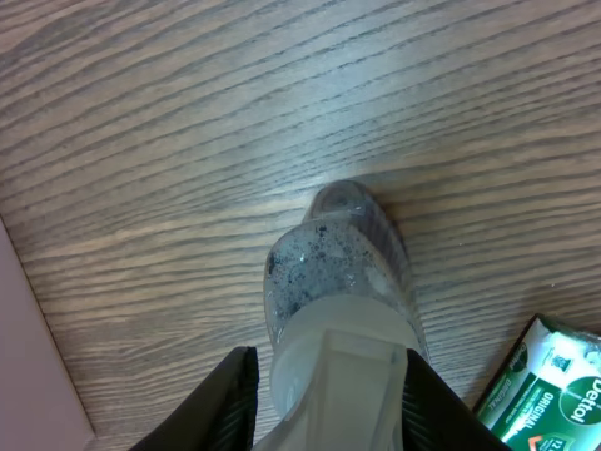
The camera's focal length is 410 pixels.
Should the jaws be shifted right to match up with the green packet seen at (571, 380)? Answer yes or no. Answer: yes
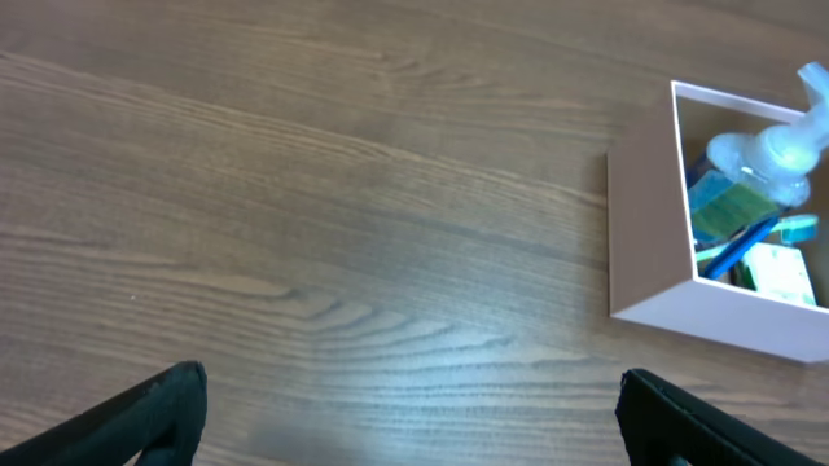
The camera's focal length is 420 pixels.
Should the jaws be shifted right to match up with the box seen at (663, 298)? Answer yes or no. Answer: yes
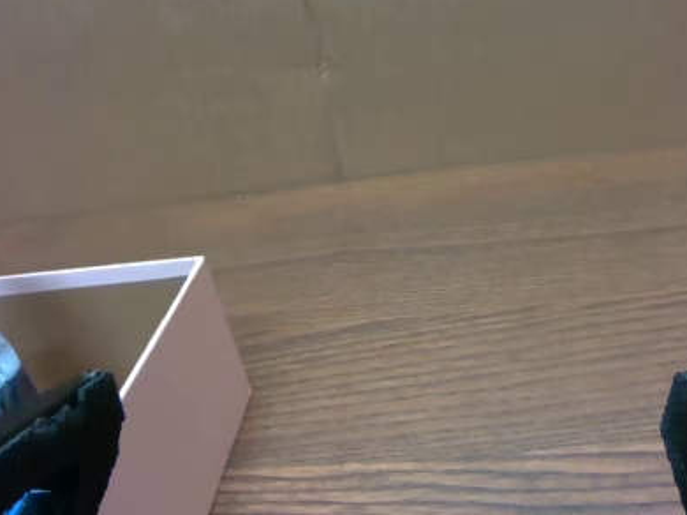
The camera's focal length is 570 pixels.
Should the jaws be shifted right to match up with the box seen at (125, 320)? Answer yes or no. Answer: no
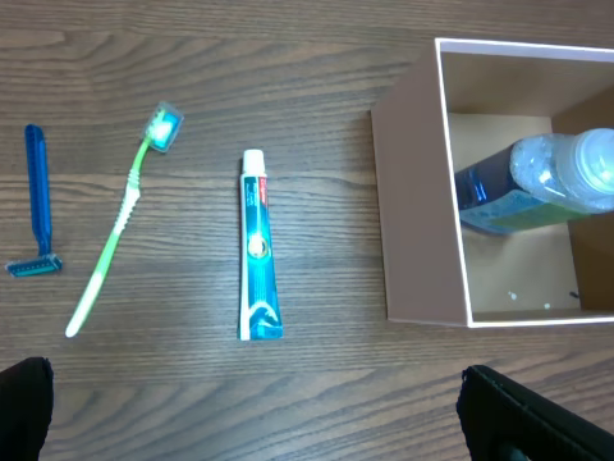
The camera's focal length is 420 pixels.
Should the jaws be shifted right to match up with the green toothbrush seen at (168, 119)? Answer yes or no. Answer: no
